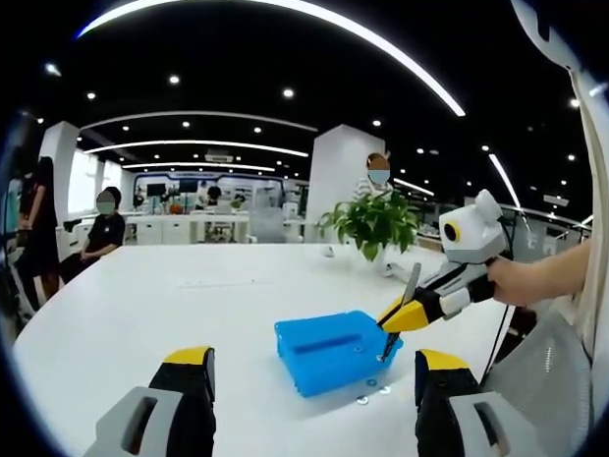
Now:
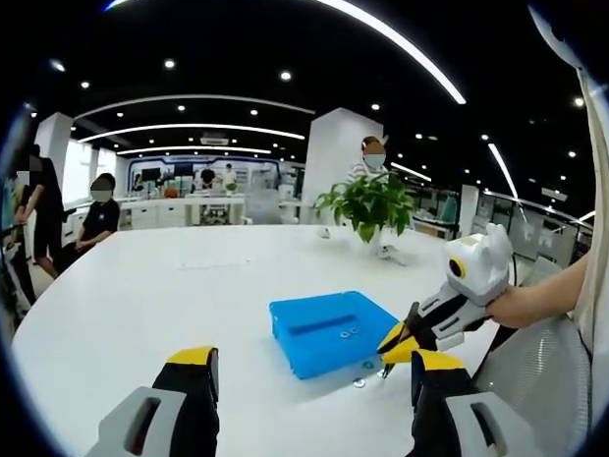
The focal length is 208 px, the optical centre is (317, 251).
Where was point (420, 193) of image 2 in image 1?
[423, 208]
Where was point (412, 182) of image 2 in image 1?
[415, 197]
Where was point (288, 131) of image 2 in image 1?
[291, 148]
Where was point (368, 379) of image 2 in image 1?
[372, 397]
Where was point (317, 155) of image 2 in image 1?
[321, 173]
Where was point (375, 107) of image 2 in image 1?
[377, 123]
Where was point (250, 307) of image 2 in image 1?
[255, 326]
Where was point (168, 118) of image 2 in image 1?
[173, 134]
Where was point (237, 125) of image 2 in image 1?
[241, 142]
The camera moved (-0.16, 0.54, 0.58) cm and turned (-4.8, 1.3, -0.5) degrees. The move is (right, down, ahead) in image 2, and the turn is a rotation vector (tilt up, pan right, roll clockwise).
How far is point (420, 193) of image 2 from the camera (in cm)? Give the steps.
Same point in image 1: (423, 208)
Lens distortion: too large to triangulate
Depth ~ 465.2 cm
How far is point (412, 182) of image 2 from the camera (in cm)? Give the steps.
Same point in image 1: (415, 197)
Lens distortion: too large to triangulate
Depth ~ 464.0 cm
